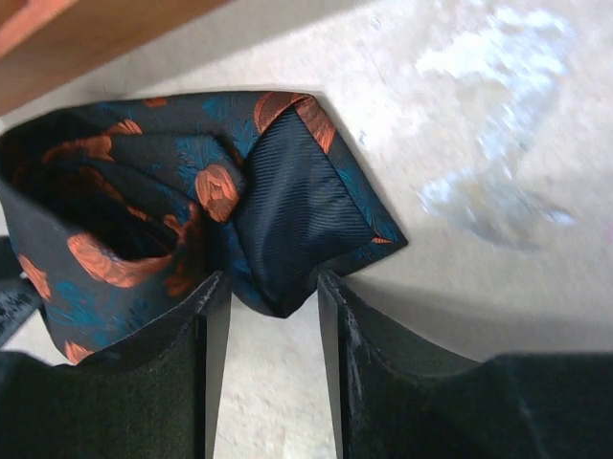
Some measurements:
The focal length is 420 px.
Which of these is closer to the viewer: the spot at x=158, y=38 or the spot at x=330, y=196?
Answer:
The spot at x=330, y=196 is nearer.
Along the viewing direction, how far away is the spot at x=148, y=277 (m)?
Answer:
I'd estimate 0.131 meters.
Give the depth of the spot at x=393, y=124 relative to the camera. Report lengths in m.
Answer:
It's roughly 0.122 meters from the lens.
I'm trying to figure out if the spot at x=465, y=225 or the spot at x=13, y=209 is closer to the camera. Which?
Answer:
It's the spot at x=465, y=225.
